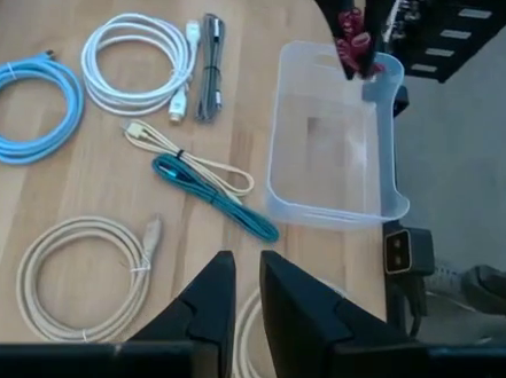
If this photo were mirrored horizontally, which would appear on the left, the light blue coil near (22, 107) or the white coil near (141, 63)?
a. the white coil
b. the light blue coil
Answer: a. the white coil
Suppose this picture is shown in a mirrored, selfie-style preview. Does the light blue coil near (22, 107) appear on the right or left side of the white coil near (141, 63)?
a. left
b. right
Answer: b. right
If you slide a card upward over the picture from the bottom, which of the cream coil near (85, 275) or the light blue coil near (22, 107) disappears sooner?
a. the cream coil
b. the light blue coil
Answer: a. the cream coil
Pushed sideways the short way to the frame's border, which border does the cream coil near (85, 275) hit, left or right?
a. left
b. right
Answer: a. left
